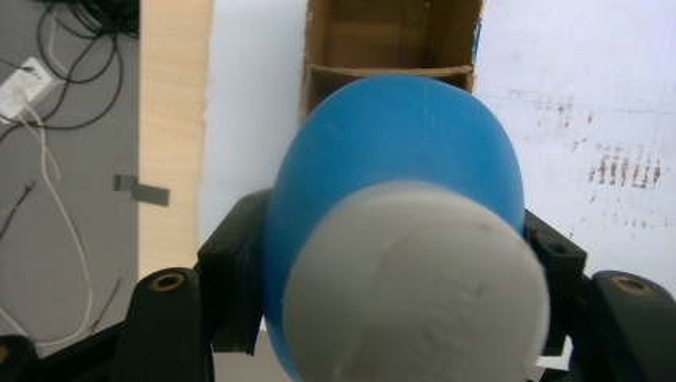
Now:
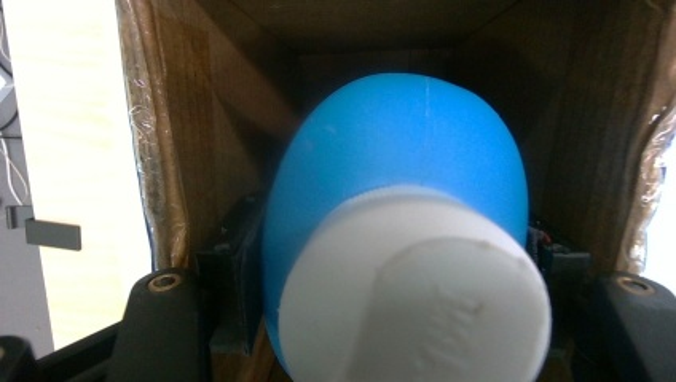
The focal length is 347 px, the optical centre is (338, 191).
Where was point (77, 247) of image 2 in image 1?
[166, 204]
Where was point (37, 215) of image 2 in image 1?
[141, 181]
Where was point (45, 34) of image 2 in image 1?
[166, 64]
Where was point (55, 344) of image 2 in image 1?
[140, 273]
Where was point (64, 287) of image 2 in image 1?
[153, 232]
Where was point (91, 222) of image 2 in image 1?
[179, 187]
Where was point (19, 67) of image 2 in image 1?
[146, 83]
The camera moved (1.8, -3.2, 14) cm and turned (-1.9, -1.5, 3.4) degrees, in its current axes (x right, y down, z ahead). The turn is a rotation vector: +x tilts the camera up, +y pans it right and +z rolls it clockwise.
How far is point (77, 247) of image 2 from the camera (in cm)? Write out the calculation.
Same point in image 1: (166, 204)
Lens distortion: small
Without the rotation = (166, 204) rotated by (1.9, 1.5, -3.4) degrees = (178, 202)
Parallax in x = 178 - 77 = 101 px
Pixels from centre = 178 - 338 = -160 px
Depth = (focal length × move right - pixels from centre × move ahead) / parallax = (347 × 1.8 - (-160) × 14) / 101 = (624.6 - (-2240)) / 101 = 2864.6 / 101 = 28.4 cm
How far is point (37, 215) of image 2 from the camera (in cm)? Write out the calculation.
Same point in image 1: (141, 181)
Lens distortion: small
Without the rotation = (141, 181) rotated by (1.9, 1.5, -3.4) degrees = (152, 181)
Parallax in x = 152 - 37 = 115 px
Pixels from centre = 152 - 338 = -186 px
Depth = (focal length × move right - pixels from centre × move ahead) / parallax = (347 × 1.8 - (-186) × 14) / 115 = (624.6 - (-2604)) / 115 = 3228.6 / 115 = 28.1 cm
